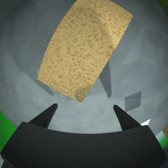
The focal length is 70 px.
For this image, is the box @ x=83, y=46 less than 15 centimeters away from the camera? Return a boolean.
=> true
